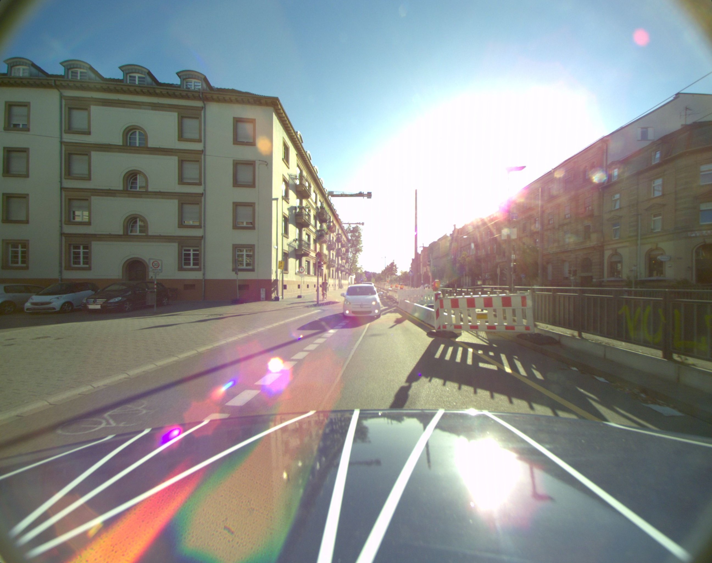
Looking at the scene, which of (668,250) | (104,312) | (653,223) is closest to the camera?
(104,312)

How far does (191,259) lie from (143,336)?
12.4 meters

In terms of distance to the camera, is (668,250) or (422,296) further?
(668,250)

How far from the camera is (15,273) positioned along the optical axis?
1713 cm

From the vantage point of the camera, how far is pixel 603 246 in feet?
100

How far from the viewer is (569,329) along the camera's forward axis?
16.8 ft

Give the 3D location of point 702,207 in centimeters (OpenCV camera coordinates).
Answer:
(3246, -719, 2353)

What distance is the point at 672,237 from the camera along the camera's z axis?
23516mm

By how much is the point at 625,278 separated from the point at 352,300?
34.7m

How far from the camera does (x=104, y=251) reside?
1766 centimetres

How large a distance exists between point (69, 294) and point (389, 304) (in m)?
18.1

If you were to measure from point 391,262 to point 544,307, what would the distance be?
53.6 meters

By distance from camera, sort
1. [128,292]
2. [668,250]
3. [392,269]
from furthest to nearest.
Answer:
[392,269] > [668,250] > [128,292]

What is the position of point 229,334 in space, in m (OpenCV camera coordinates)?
(-4.16, 1.64, 8.12)

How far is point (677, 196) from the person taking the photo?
23.0 metres

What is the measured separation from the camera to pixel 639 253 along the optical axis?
26133 millimetres

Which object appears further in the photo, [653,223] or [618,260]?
[618,260]

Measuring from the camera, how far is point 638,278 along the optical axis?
26.1 meters

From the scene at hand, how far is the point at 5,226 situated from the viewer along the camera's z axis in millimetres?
17052

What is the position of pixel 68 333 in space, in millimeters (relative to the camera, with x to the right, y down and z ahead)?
(-9550, 1606, 8274)

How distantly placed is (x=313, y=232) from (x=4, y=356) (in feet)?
89.0

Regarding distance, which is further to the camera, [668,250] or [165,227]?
[668,250]

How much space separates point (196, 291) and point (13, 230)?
12.5 metres
